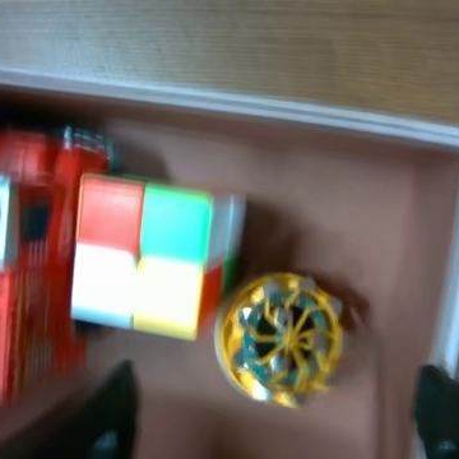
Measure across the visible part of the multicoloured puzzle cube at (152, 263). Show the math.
Real size ≈ 5.1 cm
Endpoints: (142, 329), (165, 184)
Size in the image = sqrt((165 - 142)^2 + (329 - 184)^2) = 147 px
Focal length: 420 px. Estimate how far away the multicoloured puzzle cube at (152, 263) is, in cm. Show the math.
Distance = focal length * real size / size in the image = 420 * 5.1 / 147 = 14.6 cm
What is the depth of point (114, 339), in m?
0.203
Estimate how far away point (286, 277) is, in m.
0.170
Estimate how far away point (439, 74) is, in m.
0.173
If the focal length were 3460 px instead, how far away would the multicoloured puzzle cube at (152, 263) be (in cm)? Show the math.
Distance = focal length * real size / size in the image = 3460 * 5.1 / 147 = 120.0 cm
